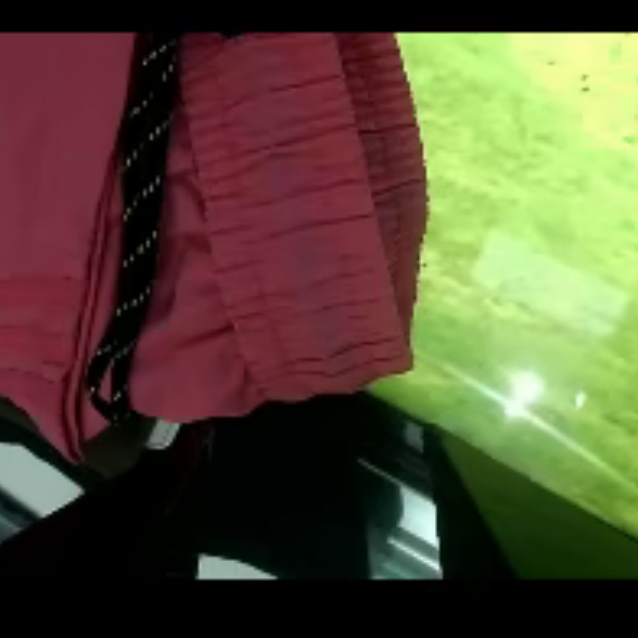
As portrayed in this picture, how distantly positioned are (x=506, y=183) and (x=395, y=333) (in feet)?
0.32

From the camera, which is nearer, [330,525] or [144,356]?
[144,356]

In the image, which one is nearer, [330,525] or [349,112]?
[349,112]

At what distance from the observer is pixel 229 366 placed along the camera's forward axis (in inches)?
9.57

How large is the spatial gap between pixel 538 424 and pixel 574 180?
10.6 cm

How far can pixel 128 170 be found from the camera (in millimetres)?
231

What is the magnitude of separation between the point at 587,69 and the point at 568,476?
0.17 m

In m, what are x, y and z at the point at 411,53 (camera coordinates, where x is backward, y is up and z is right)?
(-0.291, 0.099, 0.034)

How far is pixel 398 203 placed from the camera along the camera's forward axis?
239 millimetres

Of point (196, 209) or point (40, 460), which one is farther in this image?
point (40, 460)

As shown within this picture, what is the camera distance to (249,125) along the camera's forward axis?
0.733 ft

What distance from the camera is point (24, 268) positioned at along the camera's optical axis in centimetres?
27.0

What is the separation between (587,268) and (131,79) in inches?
7.08

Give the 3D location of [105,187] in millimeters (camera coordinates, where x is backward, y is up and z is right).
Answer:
(-237, 40, -65)

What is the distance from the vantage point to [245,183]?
225 mm

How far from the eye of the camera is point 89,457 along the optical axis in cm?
32.3

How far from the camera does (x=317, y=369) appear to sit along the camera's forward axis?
24.1 centimetres

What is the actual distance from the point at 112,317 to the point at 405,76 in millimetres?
118

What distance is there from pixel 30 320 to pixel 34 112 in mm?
77

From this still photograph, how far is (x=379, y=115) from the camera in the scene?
0.23m

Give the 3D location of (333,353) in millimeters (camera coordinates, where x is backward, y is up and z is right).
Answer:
(-237, -10, 4)
